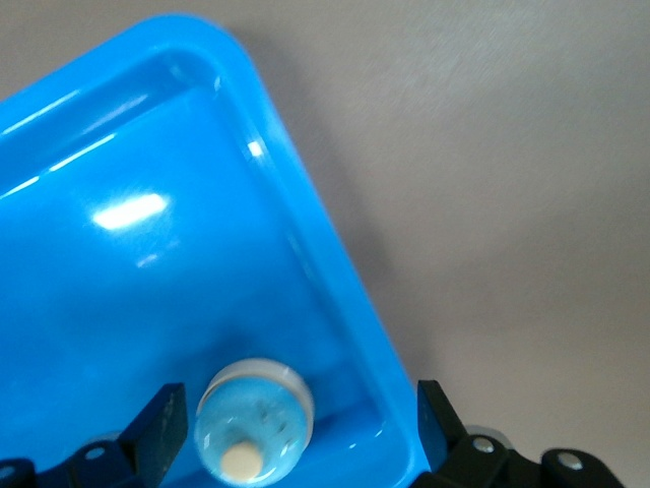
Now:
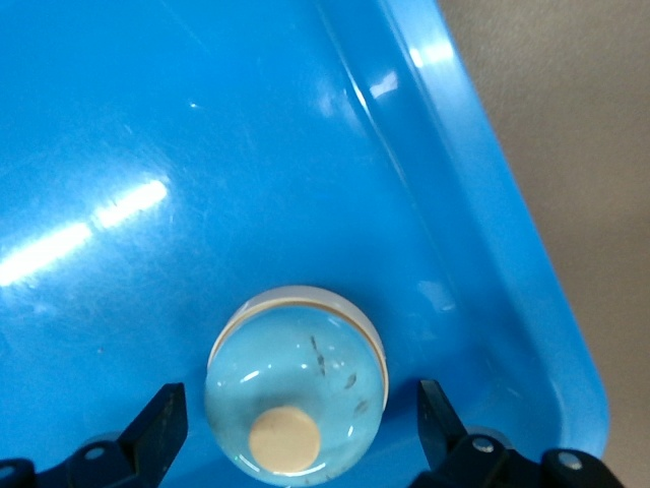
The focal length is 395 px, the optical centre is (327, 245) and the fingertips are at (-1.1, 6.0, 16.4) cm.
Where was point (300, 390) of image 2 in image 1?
[252, 433]
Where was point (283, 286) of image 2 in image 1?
[248, 358]
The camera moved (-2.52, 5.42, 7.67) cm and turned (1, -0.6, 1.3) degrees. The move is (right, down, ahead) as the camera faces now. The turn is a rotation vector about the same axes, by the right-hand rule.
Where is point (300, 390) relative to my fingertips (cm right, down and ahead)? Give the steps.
Same point in image 1: (252, 433)
Lens distortion: small
Corrected for the turn = (252, 433) rotated by (-1, 0.6, -1.3) degrees = (260, 443)
Parallax in y = 443 - 390 = 53 px
Pixels from centre = 443 - 245 = 198 px
Depth = (focal length * move down - pixels from centre * move ahead) / parallax = (395 * 5.42 - 198 * 7.67) / 53 = (2140.9 - 1518.66) / 53 = 622.24 / 53 = 11.7 cm
Right of the camera = (x - centre x) * depth / focal length = (300 - 327) * 11.7 / 395 = -0.8 cm
Down from the camera = (y - centre y) * depth / focal length = (390 - 245) * 11.7 / 395 = 4.3 cm
Offset = (right, down, depth) - fingertips = (-0.8, 4.3, 11.7) - (-1.1, 6.0, 16.4) = (0.3, -1.7, -4.7) cm
Is that point where the fingertips would close? no
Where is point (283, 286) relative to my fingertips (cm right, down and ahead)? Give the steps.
Same point in image 1: (248, 358)
Lens distortion: small
Corrected for the turn = (248, 358) rotated by (-1, 0.6, -1.3) degrees = (255, 367)
Parallax in y = 367 - 286 = 81 px
Pixels from centre = 367 - 245 = 122 px
Depth = (focal length * move down - pixels from centre * move ahead) / parallax = (395 * 5.42 - 122 * 7.67) / 81 = (2140.9 - 935.74) / 81 = 1205.16 / 81 = 14.9 cm
Right of the camera = (x - centre x) * depth / focal length = (283 - 327) * 14.9 / 395 = -1.7 cm
Down from the camera = (y - centre y) * depth / focal length = (286 - 245) * 14.9 / 395 = 1.5 cm
Offset = (right, down, depth) - fingertips = (-1.7, 1.5, 14.9) - (-1.1, 6.0, 16.4) = (-0.6, -4.5, -1.5) cm
Is that point where the fingertips would close? no
